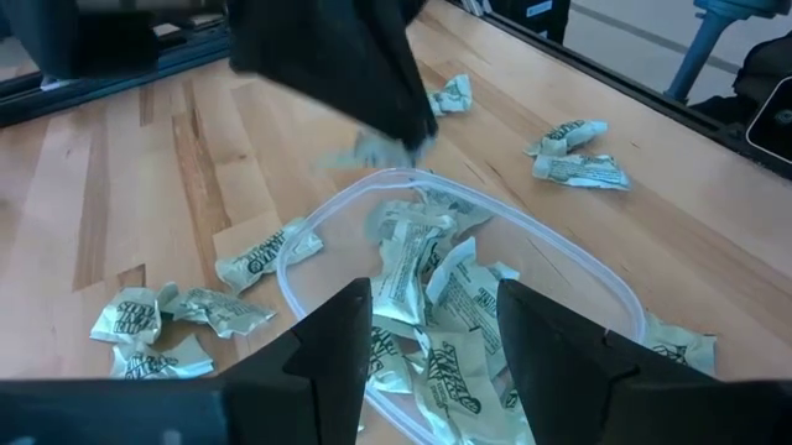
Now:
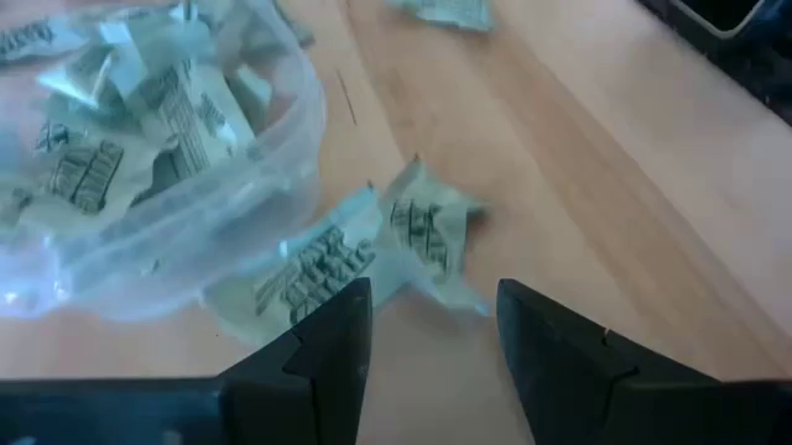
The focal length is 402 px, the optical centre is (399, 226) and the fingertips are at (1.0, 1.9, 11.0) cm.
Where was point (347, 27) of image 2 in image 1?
[512, 198]
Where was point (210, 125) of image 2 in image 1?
[488, 309]
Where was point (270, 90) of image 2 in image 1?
[516, 272]
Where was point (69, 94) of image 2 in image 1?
[398, 318]
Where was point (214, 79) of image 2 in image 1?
[486, 275]
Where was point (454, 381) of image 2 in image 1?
out of view
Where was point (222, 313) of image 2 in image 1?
out of view
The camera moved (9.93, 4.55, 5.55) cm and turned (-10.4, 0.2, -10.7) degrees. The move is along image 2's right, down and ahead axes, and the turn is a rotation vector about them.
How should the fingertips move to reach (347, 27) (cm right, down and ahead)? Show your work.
In image 1: (512, 198)
Lens distortion: small
Without the rotation = (512, 198) rotated by (10.4, -0.2, 10.7) degrees = (523, 146)
Parallax in x = 523 - 347 = 176 px
Pixels from centre = 523 - 399 = 124 px
Depth = (focal length * move right - pixels from centre * move ahead) / parallax = (402 * 9.93 - 124 * 5.55) / 176 = (3991.86 - 688.2) / 176 = 3303.66 / 176 = 18.8 cm
Right of the camera = (x - centre x) * depth / focal length = (347 - 399) * 18.8 / 402 = -2.4 cm
Down from the camera = (y - centre y) * depth / focal length = (27 - 226) * 18.8 / 402 = -9.3 cm
From the fingertips = (right, down, depth) - fingertips = (-2.4, -9.3, 18.8) - (1.0, 1.9, 11.0) = (-3.4, -11.2, 7.8) cm
Between the fingers? no
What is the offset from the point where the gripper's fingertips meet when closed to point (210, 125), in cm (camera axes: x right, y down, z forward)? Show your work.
In image 1: (488, 309)
Lens distortion: small
Without the rotation = (488, 309) rotated by (10.4, -0.2, 10.7) degrees = (475, 250)
Parallax in x = 475 - 210 = 265 px
Pixels from centre = 475 - 399 = 76 px
Depth = (focal length * move right - pixels from centre * move ahead) / parallax = (402 * 9.93 - 76 * 5.55) / 265 = (3991.86 - 421.8) / 265 = 3570.06 / 265 = 13.5 cm
Right of the camera = (x - centre x) * depth / focal length = (210 - 399) * 13.5 / 402 = -6.3 cm
Down from the camera = (y - centre y) * depth / focal length = (125 - 226) * 13.5 / 402 = -3.4 cm
From the fingertips = (right, down, depth) - fingertips = (-6.3, -3.4, 13.5) - (1.0, 1.9, 11.0) = (-7.3, -5.3, 2.5) cm
Between the fingers? no
